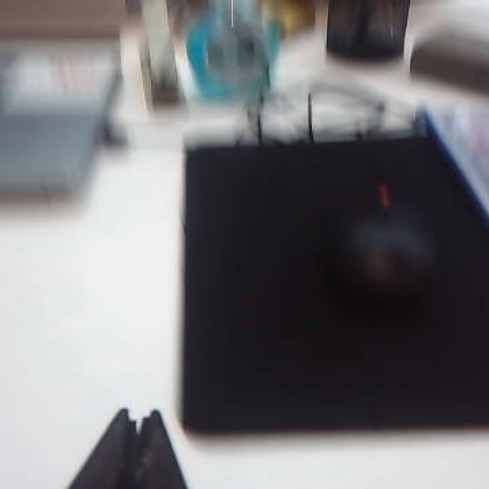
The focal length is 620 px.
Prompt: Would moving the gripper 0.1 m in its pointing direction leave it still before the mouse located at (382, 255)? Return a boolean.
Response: True

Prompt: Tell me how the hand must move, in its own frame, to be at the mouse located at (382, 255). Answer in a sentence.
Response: It's 0.106 m to the right, 0.126 m down and 0.215 m forward.

